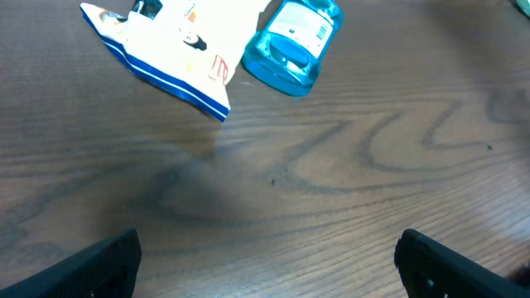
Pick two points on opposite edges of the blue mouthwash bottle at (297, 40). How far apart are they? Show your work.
Physical span ≈ 6.5 cm
Opposite edges: (265, 26), (324, 53)
Span in the image = √((324 − 265)² + (53 − 26)²) = 65 px
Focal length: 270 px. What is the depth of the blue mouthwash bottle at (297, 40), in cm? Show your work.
Depth = focal length × physical span ÷ span in the image = 270 × 6.5 ÷ 65 = 27.0 cm
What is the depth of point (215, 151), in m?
0.233
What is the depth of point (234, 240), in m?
0.210
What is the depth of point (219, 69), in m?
0.211
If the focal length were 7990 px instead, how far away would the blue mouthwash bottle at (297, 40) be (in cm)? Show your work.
Depth = focal length × physical span ÷ span in the image = 7990 × 6.5 ÷ 65 = 799.0 cm
